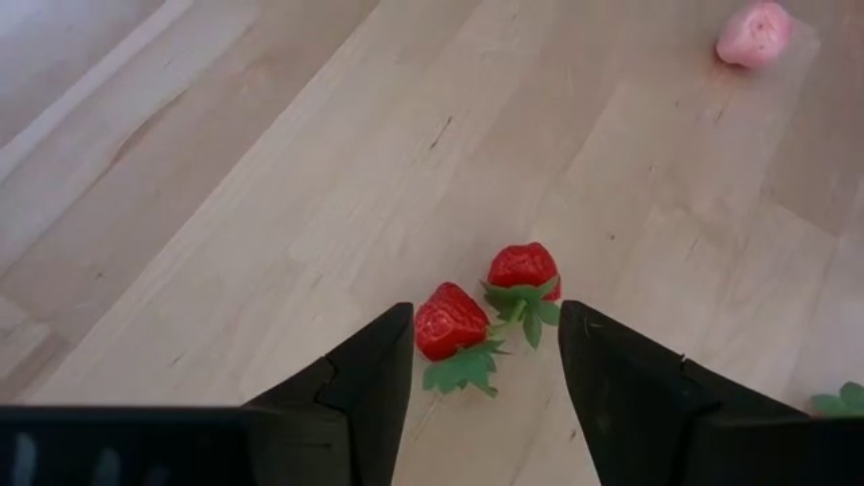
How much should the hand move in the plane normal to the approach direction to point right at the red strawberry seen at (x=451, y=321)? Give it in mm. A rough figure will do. left 4, then down 31
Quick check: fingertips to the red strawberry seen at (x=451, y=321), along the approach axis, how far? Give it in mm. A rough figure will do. 55
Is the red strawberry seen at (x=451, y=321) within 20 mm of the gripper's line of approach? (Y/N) N.
